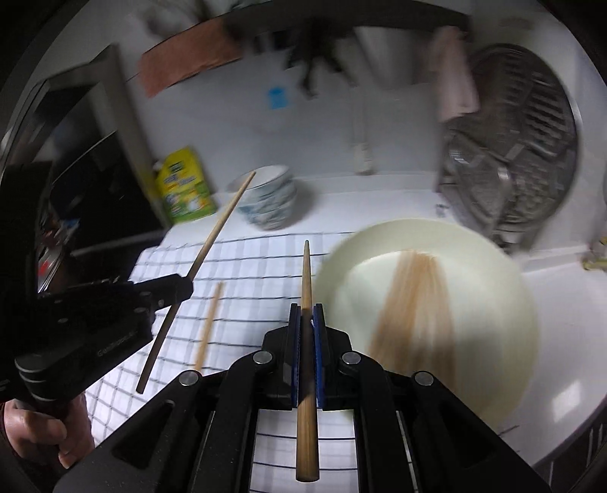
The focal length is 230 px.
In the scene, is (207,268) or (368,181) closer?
(207,268)

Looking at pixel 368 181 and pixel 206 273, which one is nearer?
pixel 206 273

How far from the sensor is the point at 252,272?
0.378 m

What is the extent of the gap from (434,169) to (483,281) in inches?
11.86

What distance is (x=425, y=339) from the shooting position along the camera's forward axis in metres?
0.238

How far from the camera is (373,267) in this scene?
12.61 inches

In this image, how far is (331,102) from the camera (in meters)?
0.365

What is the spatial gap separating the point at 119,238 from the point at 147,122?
35.3cm

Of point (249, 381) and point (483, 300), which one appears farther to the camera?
point (483, 300)

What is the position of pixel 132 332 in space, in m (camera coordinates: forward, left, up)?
(0.085, 0.082, -0.035)

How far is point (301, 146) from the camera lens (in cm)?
44.0

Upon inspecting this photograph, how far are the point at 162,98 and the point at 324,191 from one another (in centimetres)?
43.1

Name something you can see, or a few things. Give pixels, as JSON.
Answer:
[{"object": "cream bowl", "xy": [505, 296]}]

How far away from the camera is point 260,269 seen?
380 mm

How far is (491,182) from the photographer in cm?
27.4

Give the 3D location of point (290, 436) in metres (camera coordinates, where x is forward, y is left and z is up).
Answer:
(0.207, 0.016, -0.200)

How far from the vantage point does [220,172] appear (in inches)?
19.10

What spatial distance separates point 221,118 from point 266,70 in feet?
0.444
